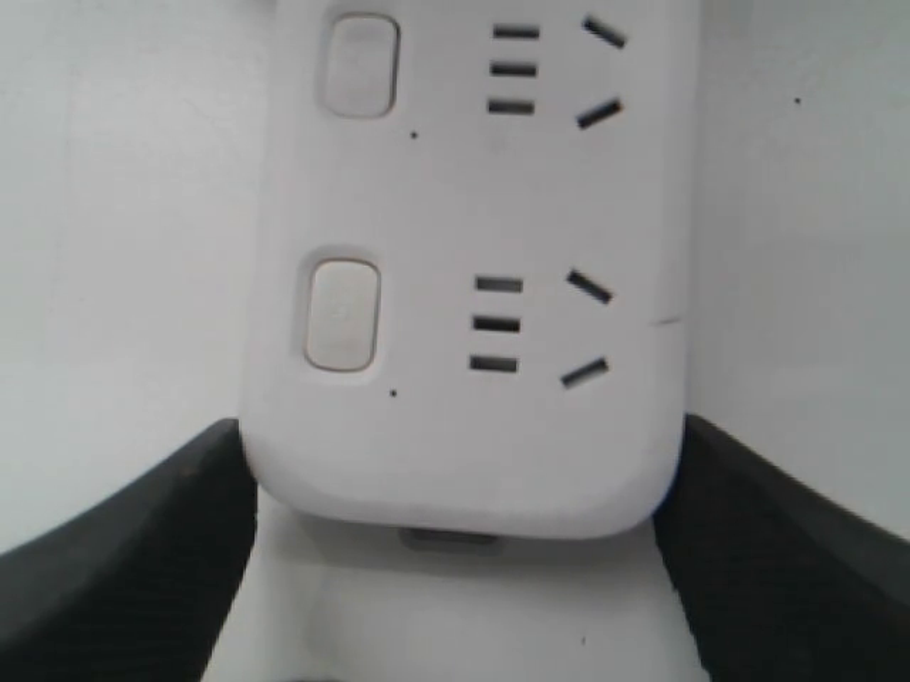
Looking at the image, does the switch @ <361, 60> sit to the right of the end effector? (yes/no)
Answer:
No.
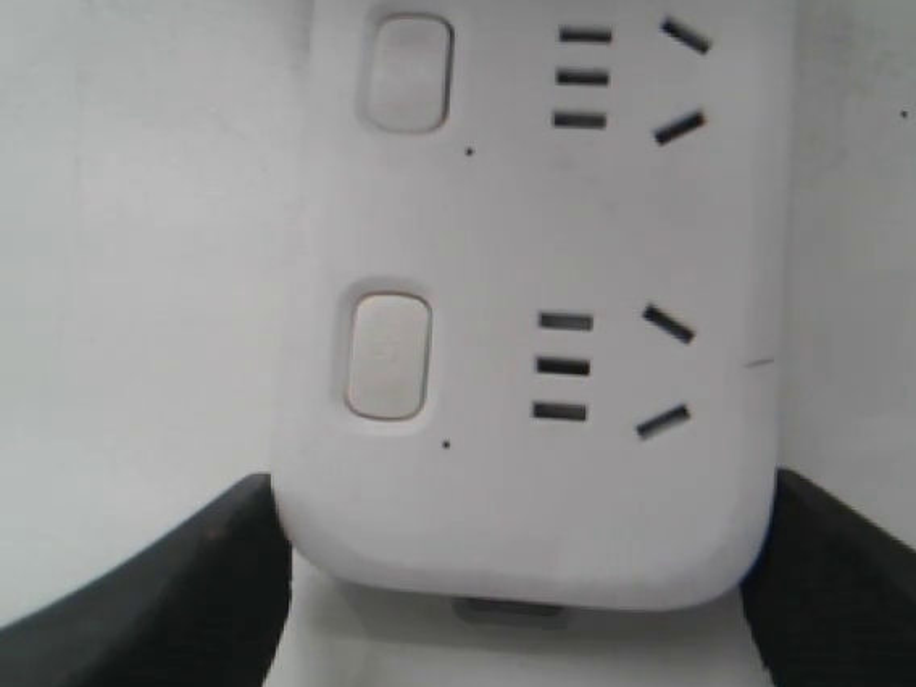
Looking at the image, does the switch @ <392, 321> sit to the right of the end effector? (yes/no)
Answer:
No.
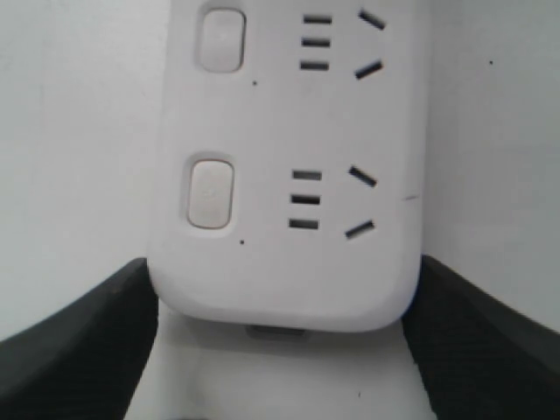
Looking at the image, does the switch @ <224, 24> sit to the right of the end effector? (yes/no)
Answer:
No.
